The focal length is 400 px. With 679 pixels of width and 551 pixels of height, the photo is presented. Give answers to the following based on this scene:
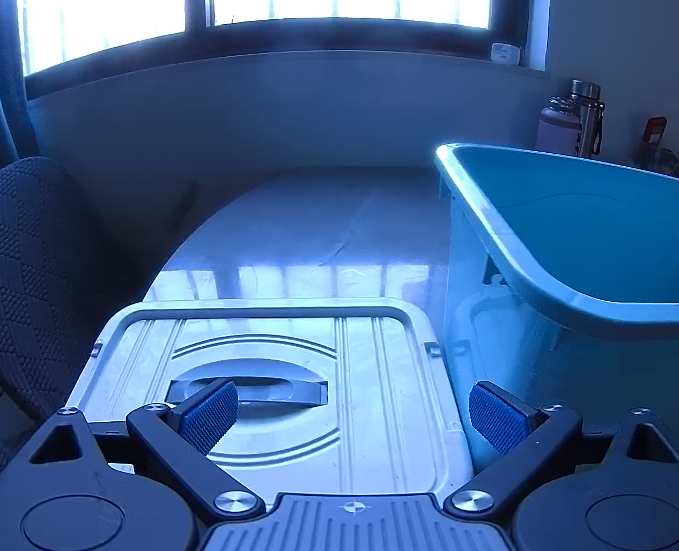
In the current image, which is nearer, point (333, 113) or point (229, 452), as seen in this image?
point (229, 452)

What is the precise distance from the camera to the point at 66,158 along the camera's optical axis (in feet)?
2.46

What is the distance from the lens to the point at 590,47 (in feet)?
2.06

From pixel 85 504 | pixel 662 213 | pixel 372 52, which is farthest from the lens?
pixel 372 52

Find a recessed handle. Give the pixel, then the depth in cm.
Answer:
(275, 387), 30.0 cm

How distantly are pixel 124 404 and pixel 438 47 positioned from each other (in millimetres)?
876

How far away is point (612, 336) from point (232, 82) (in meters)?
0.77

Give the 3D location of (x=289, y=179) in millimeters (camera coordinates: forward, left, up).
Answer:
(731, 93, 177)

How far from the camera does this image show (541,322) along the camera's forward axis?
0.15 m

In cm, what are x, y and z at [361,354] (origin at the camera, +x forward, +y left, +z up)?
(33.2, -1.8, -6.6)

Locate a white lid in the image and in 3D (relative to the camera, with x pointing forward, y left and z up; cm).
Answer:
[372,363], at (32.2, -2.7, -7.2)

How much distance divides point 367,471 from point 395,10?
91.9 cm

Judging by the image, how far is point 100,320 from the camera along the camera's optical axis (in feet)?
2.26

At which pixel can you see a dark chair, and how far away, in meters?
(13,261), 0.522 meters

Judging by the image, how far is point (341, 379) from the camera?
0.31 meters

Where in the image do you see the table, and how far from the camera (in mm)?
[308, 235], 543 mm

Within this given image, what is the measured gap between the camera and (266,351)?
1.100 feet

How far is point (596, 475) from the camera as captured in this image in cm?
5.7

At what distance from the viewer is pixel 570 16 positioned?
1.961ft

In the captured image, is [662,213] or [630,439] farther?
[662,213]

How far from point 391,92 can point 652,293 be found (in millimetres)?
582
